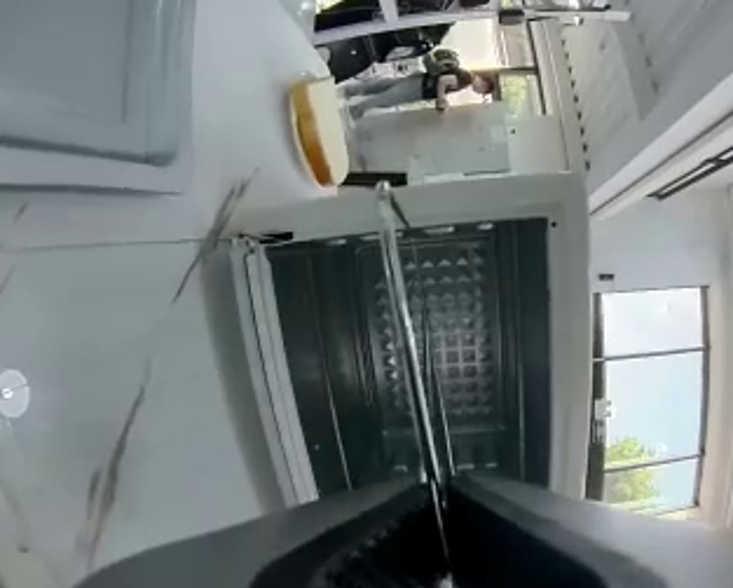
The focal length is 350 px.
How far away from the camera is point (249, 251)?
0.270 meters

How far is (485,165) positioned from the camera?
3.945 meters

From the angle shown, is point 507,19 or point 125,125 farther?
point 507,19

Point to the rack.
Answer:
(481,310)

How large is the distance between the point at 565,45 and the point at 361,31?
4212mm

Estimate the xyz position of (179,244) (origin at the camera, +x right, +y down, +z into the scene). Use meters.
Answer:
(-0.129, -0.034, 0.237)

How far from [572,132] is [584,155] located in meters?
0.351

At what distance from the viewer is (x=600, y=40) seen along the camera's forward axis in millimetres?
2703

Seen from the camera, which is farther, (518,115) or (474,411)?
(518,115)

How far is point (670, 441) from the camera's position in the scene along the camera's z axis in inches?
139.68

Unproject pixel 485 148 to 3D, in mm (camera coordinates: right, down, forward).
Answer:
(1381, -1767, 3910)

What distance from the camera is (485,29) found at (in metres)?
3.984

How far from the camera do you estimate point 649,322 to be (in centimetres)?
368.6

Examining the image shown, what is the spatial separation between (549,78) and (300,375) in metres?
5.196

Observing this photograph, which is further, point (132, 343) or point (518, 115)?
point (518, 115)

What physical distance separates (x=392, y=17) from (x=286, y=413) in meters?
1.566

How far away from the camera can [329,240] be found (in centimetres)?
28.4

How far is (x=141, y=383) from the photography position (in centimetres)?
19.5
